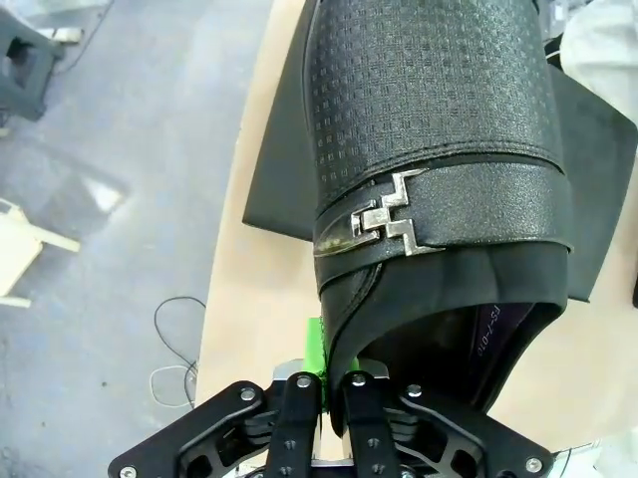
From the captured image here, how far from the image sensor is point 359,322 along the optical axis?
0.313 feet

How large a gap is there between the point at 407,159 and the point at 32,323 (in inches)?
66.69

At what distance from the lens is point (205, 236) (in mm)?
1239

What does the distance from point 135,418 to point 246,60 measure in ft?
4.955

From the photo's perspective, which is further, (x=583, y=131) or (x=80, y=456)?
(x=80, y=456)

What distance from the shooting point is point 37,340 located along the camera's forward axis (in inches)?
46.23

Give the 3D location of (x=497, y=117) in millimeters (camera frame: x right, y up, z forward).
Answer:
(46, 32, 81)

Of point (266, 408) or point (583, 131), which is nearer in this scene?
point (266, 408)

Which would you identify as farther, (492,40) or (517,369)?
(517,369)

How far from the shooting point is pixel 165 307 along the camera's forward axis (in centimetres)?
123.6

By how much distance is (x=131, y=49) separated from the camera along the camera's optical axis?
1160 millimetres

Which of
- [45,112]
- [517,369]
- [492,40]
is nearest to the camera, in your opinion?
[492,40]

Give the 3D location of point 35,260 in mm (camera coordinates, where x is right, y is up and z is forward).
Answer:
(-1169, -74, 1159)

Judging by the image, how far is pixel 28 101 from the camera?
1028mm

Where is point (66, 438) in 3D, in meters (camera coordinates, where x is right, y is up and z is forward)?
(-1.189, -0.926, 1.209)

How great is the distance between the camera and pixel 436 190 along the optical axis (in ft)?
0.275

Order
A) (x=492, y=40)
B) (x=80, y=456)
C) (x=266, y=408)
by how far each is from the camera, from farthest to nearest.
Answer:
(x=80, y=456) > (x=266, y=408) > (x=492, y=40)

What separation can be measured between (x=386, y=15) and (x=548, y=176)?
6.3 cm

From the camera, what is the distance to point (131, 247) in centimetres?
120.9

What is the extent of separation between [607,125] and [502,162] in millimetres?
408

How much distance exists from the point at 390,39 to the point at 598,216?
0.428 m

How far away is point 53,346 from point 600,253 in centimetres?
175.6

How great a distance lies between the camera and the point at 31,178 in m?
1.138
